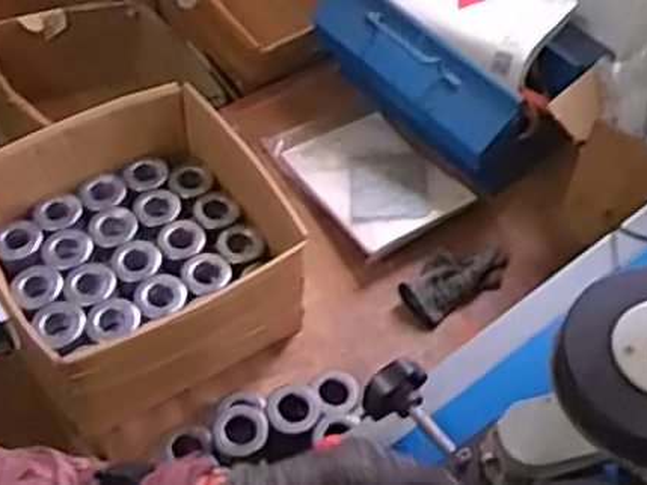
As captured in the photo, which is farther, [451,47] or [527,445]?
[451,47]

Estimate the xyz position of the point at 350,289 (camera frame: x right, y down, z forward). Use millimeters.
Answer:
(36, 63, 1118)

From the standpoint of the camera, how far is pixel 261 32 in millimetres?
1473

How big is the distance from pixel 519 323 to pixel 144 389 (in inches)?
16.14

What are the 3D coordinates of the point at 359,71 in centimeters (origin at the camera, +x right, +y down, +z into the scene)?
(5.6, -26.7, 131.1)

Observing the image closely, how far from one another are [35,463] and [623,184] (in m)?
0.806

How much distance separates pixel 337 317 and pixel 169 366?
0.861 ft

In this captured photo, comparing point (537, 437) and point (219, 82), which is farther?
point (219, 82)

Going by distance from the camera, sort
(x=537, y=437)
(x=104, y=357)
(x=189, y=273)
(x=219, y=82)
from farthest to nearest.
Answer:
(x=219, y=82), (x=189, y=273), (x=104, y=357), (x=537, y=437)

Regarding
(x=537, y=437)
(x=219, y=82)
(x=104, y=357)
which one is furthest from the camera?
(x=219, y=82)

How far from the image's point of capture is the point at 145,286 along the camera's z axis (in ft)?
3.299

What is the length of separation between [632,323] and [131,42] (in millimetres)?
1094

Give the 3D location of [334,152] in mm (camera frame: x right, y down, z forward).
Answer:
(15, -132, 1236)

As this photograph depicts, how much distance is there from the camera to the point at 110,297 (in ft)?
3.249

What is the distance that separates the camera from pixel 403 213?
1.129m

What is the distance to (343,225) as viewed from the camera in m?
1.134

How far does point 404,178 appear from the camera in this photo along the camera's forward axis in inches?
45.99

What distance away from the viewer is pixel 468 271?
43.45 inches

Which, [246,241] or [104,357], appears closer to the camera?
[104,357]

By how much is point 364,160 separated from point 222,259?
0.942ft

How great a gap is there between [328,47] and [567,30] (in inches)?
15.04

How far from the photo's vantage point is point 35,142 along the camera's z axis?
3.349 feet

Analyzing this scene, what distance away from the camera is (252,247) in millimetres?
1051
